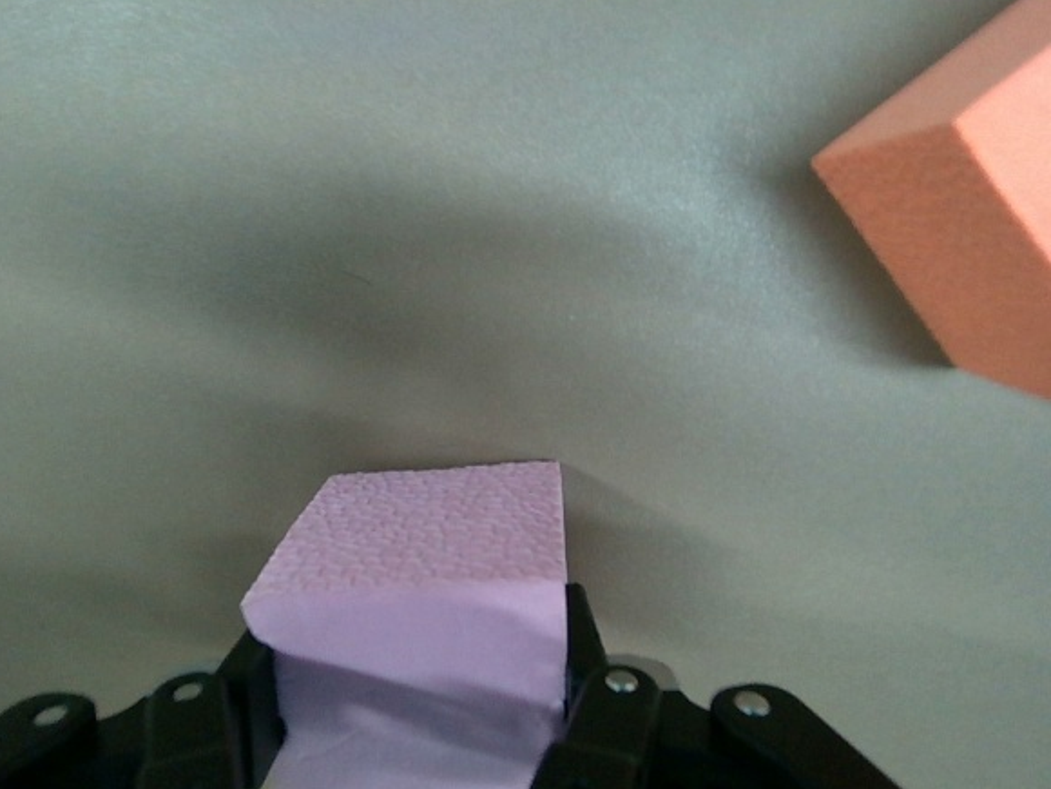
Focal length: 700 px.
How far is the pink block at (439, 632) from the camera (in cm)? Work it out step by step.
True size ~ 5.3 cm
Edge pixels: (267, 643), (565, 624)
Size in pixels = sqrt((565 - 267)**2 + (643 - 624)**2) = 299 px
Distance from the camera = focal length * true size / size in pixels = 700 * 5.3 / 299 = 12.4 cm
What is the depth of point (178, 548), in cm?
18.9
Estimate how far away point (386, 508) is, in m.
0.15
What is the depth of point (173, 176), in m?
0.17
